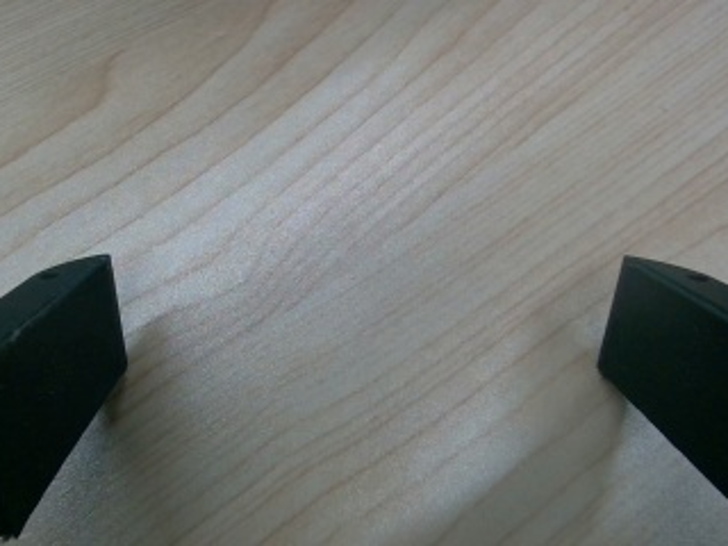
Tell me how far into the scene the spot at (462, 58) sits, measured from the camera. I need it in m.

0.177 m

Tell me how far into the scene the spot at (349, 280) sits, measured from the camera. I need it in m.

0.145 m

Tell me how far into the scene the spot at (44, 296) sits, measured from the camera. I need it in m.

0.075 m

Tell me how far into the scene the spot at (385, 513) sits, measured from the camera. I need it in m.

0.127 m

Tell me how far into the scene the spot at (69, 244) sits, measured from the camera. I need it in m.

0.139 m

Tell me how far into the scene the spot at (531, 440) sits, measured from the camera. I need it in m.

0.136 m

